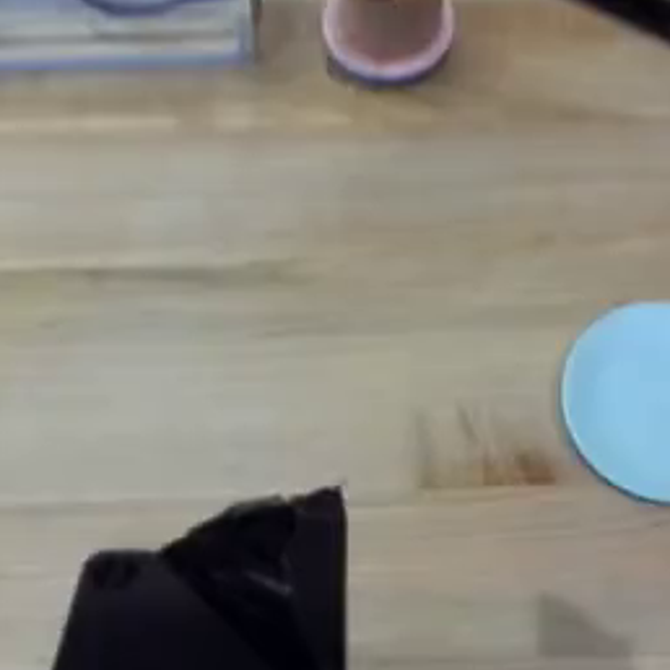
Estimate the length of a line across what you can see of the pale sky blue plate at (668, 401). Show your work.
Actual size ≈ 11.5 cm
Edge pixels: (667, 302), (667, 505)
Apparent size = 505 − 302 = 203 px
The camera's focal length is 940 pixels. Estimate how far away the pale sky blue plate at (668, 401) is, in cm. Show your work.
Depth = focal length × actual size ÷ apparent size = 940 × 11.5 ÷ 203 = 53.3 cm
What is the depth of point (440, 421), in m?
0.516
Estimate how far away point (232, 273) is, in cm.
54.0
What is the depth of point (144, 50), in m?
0.574
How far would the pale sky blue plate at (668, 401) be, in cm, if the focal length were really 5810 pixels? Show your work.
Depth = focal length × actual size ÷ apparent size = 5810 × 11.5 ÷ 203 = 329.1 cm
